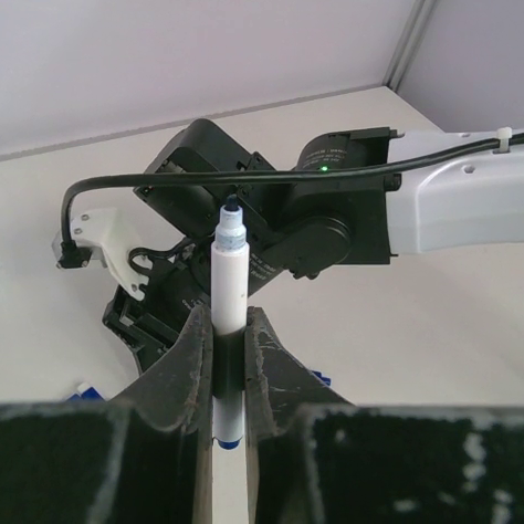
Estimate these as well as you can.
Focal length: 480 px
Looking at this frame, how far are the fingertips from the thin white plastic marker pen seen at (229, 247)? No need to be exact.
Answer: ~0.04 metres
